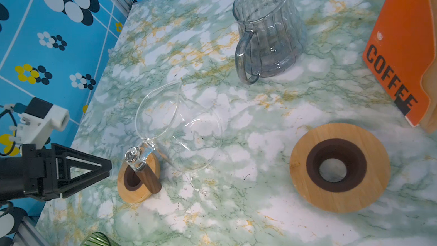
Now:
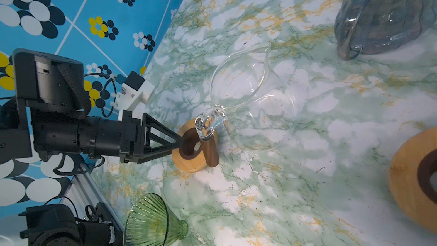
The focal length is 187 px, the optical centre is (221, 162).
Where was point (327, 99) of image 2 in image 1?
[244, 116]
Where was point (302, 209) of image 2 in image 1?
[237, 215]
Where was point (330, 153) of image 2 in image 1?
[252, 161]
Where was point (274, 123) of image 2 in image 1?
[206, 142]
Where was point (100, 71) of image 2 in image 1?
hidden
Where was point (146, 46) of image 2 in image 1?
[85, 85]
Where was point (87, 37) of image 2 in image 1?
[15, 85]
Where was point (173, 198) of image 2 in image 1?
[125, 232]
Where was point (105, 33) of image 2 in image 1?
[37, 79]
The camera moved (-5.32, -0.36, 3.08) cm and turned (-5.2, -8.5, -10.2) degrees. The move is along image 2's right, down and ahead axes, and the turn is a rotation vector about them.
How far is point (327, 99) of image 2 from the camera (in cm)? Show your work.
In image 1: (244, 116)
Lens distortion: small
Corrected for the turn = (244, 116) rotated by (5.2, 8.5, 10.2) degrees = (284, 103)
Disparity in x = 284 − 327 = -43 px
Pixels from centre = 284 − 221 = 63 px
Depth = (focal length × move right − pixels from centre × move ahead) ÷ disparity = (187 × (-5.32) − 63 × 3.08) ÷ (-43) = (-994.84 − 194.04) ÷ (-43) = -1188.88 ÷ (-43) = 27.6 cm
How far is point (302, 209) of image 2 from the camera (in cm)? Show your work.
In image 1: (237, 215)
Lens distortion: small
Corrected for the turn = (237, 215) rotated by (5.2, 8.5, 10.2) degrees = (256, 202)
Disparity in x = 256 − 302 = -46 px
Pixels from centre = 256 − 221 = 35 px
Depth = (focal length × move right − pixels from centre × move ahead) ÷ disparity = (187 × (-5.32) − 35 × 3.08) ÷ (-46) = (-994.84 − 107.8) ÷ (-46) = -1102.64 ÷ (-46) = 24.0 cm
